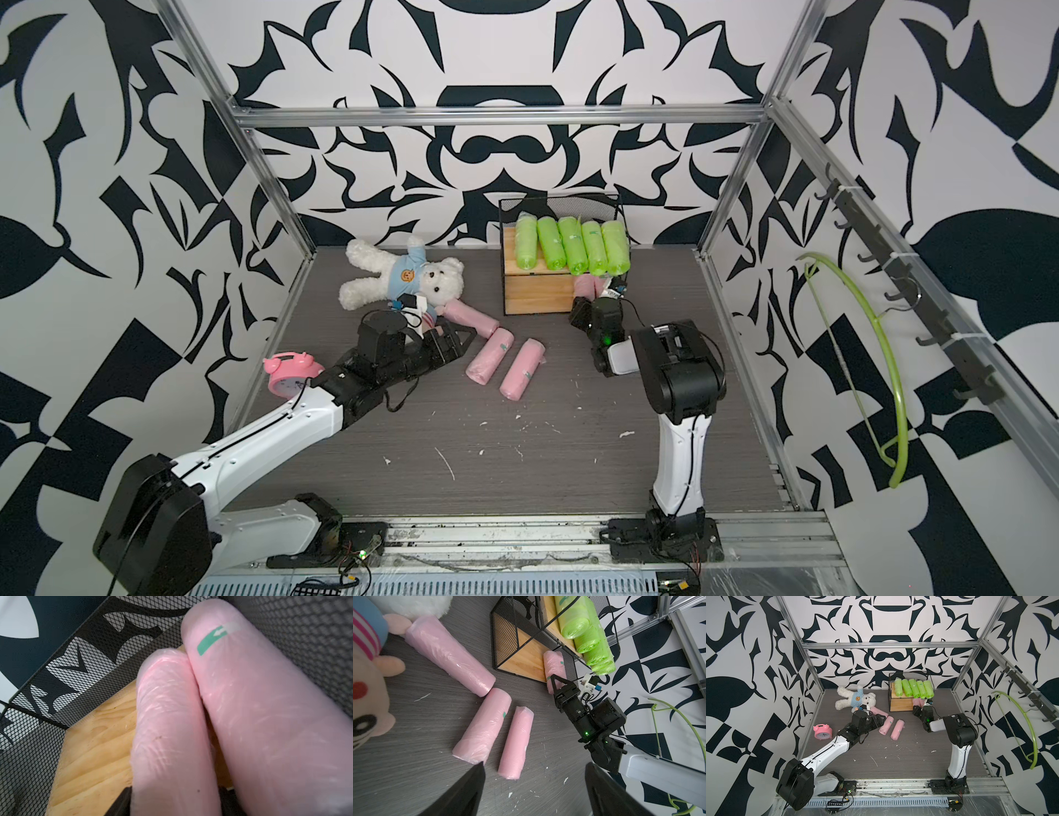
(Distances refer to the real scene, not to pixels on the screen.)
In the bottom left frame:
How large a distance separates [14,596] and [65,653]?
0.321ft

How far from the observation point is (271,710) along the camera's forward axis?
2.69 inches

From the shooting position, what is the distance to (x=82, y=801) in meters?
0.176

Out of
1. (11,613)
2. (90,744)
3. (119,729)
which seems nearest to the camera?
(119,729)

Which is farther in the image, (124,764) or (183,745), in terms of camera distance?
(124,764)

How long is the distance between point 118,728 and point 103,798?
6.6cm

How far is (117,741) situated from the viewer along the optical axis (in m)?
0.184

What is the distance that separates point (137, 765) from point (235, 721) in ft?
0.169

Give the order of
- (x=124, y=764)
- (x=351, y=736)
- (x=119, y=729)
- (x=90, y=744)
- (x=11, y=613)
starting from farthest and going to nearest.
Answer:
(x=11, y=613)
(x=90, y=744)
(x=119, y=729)
(x=124, y=764)
(x=351, y=736)

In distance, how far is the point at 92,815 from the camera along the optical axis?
0.162 metres

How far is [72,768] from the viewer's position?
0.700 ft

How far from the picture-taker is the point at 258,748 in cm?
6.6

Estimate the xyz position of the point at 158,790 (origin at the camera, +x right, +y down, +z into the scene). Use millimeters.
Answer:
(-8, 33, 71)

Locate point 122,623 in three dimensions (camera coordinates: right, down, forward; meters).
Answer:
(-0.095, -0.136, 0.288)

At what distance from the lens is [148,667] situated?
0.123 metres

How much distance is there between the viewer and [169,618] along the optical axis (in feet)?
0.943

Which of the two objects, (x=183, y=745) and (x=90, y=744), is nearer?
(x=183, y=745)

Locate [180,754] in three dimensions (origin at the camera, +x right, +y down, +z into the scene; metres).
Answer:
(0.002, 0.021, 0.078)

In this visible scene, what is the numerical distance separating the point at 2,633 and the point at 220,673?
38.3cm

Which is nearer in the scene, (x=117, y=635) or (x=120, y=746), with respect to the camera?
(x=120, y=746)

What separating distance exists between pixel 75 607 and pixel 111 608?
5.8cm

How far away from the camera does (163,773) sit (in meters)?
0.074
